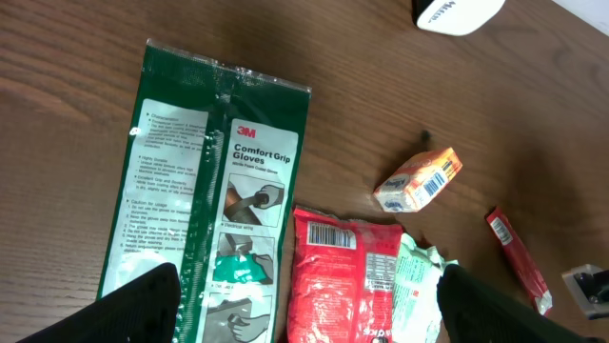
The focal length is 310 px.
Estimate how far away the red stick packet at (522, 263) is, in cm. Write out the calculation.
Actual size ≈ 14.3 cm
Edges: (493, 211), (548, 310)
Apparent size = √((548 − 493)² + (310 − 211)²) = 113 px
Depth = focal length × actual size ÷ apparent size = 310 × 14.3 ÷ 113 = 39.2 cm
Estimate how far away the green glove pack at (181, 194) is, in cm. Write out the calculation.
Actual size ≈ 13.4 cm
Edges: (121, 183), (288, 215)
Apparent size = √((288 − 121)² + (215 − 183)²) = 170 px
Depth = focal length × actual size ÷ apparent size = 310 × 13.4 ÷ 170 = 24.4 cm
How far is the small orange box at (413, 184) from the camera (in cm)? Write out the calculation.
Actual size ≈ 8.6 cm
Edges: (385, 211), (452, 150)
Apparent size = √((452 − 385)² + (211 − 150)²) = 91 px
Depth = focal length × actual size ÷ apparent size = 310 × 8.6 ÷ 91 = 29.3 cm
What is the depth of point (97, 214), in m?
0.230
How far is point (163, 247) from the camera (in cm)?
23.5
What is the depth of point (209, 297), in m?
0.241
